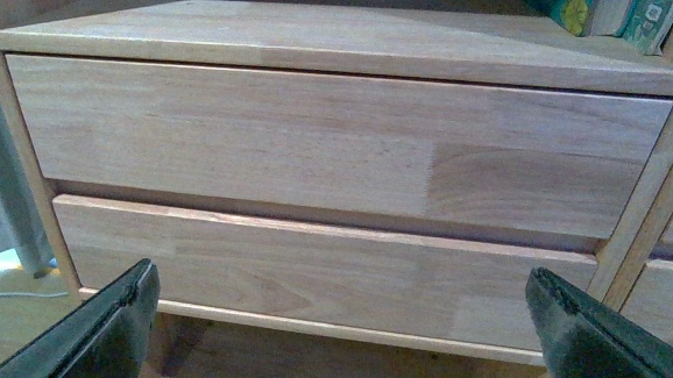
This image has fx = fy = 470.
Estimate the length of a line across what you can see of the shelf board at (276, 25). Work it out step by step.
True size: about 52.9 cm
Opposite edges: (58, 11), (634, 50)
Size in the image = sqrt((634 - 58)^2 + (50 - 11)^2) = 577 px
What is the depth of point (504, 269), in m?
0.433
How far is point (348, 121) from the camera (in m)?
0.383
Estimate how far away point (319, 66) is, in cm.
36.5
